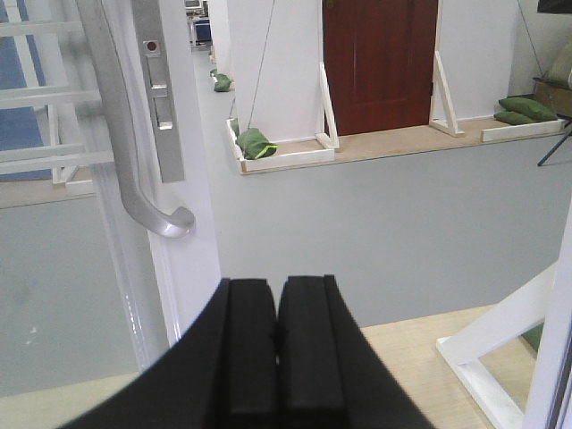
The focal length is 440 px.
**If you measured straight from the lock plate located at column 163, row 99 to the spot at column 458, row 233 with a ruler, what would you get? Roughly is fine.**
Approximately 1.8m

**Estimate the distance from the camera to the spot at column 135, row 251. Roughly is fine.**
Approximately 0.5m

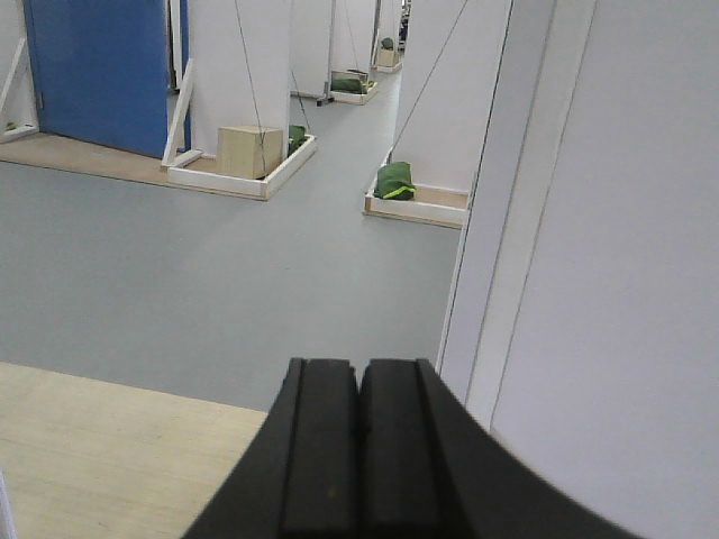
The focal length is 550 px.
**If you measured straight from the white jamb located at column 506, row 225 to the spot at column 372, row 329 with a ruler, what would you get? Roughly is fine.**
Approximately 1.4m

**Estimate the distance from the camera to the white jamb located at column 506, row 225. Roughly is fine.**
Approximately 0.5m

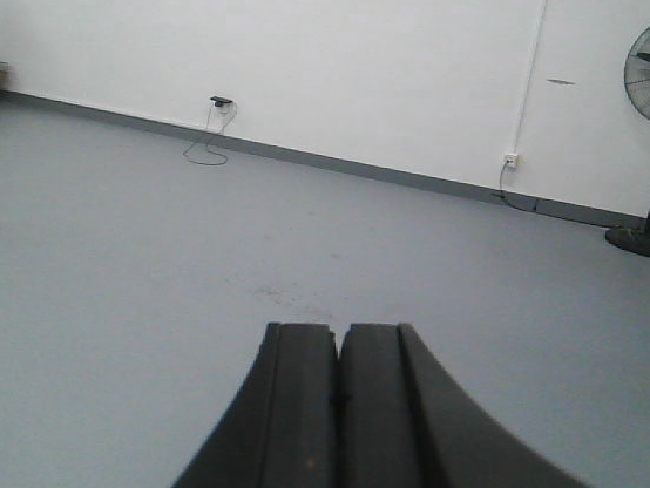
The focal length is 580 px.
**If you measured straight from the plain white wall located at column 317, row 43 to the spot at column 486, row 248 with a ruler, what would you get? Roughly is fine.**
Approximately 1.8m

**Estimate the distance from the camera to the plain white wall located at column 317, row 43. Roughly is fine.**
Approximately 3.8m

